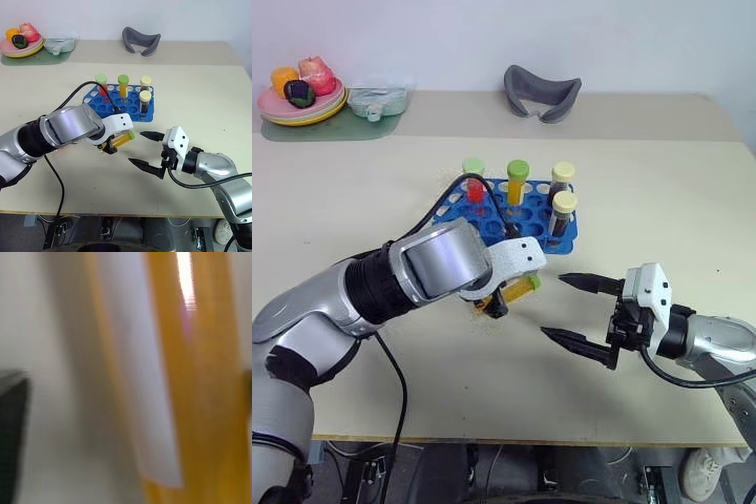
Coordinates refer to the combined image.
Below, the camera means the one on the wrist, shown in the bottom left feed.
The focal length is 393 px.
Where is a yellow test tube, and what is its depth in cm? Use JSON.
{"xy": [165, 341], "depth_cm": 8.2}
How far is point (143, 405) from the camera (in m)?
0.087
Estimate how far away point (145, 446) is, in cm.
9.1
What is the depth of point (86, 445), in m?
0.110
